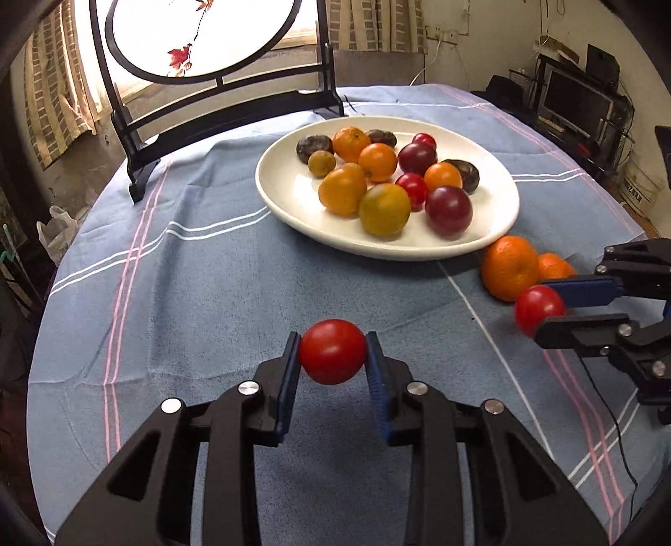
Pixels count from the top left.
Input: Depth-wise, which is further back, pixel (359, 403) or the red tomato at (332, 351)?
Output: Pixel (359, 403)
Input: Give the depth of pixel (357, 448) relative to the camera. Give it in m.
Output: 0.111m
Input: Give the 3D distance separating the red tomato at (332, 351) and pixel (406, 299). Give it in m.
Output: 0.081m
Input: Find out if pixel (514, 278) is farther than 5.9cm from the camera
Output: Yes
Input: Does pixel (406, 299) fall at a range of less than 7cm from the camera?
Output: No
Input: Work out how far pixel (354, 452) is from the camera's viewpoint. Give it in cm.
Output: 11.0cm
